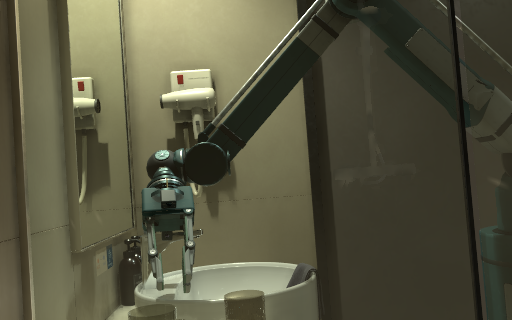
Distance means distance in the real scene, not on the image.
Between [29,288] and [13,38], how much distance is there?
409 millimetres

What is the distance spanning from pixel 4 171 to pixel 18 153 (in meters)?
0.048

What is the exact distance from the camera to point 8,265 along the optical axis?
0.754 meters

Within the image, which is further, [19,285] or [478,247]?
[478,247]

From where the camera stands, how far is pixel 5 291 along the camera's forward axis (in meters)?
0.739

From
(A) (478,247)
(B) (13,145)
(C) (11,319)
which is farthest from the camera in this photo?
(A) (478,247)

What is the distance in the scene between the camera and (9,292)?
2.463 feet

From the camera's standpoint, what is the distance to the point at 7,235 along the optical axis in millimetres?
757

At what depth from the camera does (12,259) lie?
76.8cm

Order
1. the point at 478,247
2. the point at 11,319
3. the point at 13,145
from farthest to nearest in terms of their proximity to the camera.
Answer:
the point at 478,247 > the point at 13,145 > the point at 11,319

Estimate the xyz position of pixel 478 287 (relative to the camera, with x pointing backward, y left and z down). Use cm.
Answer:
(-81.3, -36.9, 21.1)

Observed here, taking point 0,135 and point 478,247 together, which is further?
point 478,247

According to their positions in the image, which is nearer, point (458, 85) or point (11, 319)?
point (11, 319)

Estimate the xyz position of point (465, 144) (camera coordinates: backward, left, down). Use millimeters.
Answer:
(-823, -351, -26)

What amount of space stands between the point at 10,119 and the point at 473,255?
0.792m

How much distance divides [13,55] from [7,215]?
0.262 m

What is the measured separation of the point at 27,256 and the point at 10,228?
0.187ft

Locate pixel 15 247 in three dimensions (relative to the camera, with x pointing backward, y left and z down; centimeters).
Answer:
(-78.1, 38.3, 13.9)

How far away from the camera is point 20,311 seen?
782 millimetres

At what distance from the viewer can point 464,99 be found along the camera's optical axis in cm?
115.0

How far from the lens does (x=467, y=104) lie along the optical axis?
3.767 ft

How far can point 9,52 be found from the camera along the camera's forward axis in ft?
2.650
